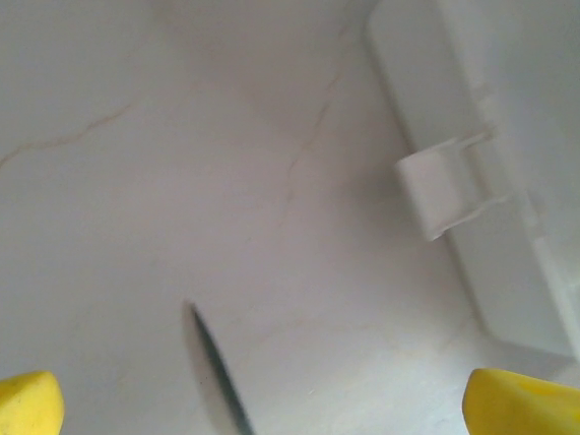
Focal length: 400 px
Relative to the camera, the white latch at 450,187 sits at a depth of 22.9 cm.
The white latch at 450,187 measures 4.5 cm across.
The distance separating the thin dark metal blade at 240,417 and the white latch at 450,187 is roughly 17.8 cm.
